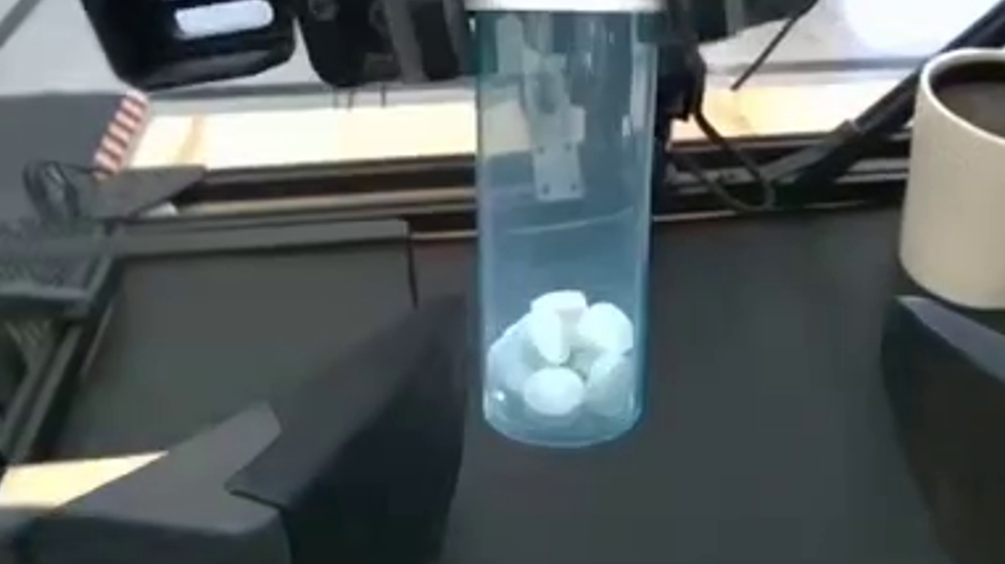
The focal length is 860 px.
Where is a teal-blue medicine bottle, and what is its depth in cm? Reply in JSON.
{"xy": [565, 3], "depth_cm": 9.9}
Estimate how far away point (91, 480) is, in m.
0.39
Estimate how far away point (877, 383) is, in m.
0.52
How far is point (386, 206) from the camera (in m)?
0.62
